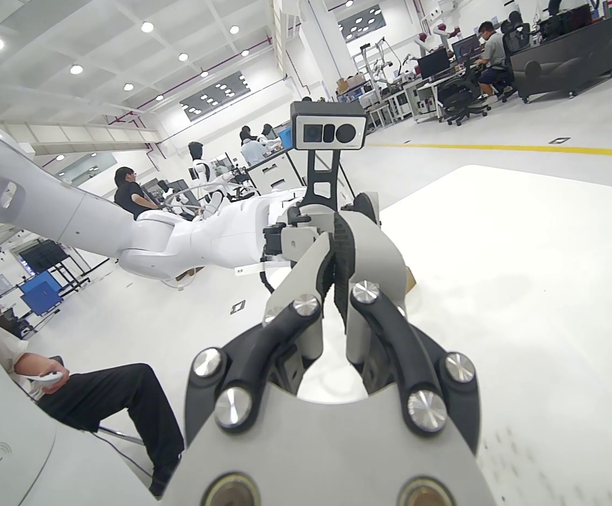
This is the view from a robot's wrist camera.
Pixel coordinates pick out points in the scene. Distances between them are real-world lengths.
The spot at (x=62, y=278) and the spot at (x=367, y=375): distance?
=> 722.8 cm.
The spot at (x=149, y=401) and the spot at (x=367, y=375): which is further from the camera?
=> The spot at (x=149, y=401).
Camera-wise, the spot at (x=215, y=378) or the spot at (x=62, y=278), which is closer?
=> The spot at (x=215, y=378).
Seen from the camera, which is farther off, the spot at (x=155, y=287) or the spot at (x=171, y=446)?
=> The spot at (x=155, y=287).
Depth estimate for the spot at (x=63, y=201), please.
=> 39.7 cm.
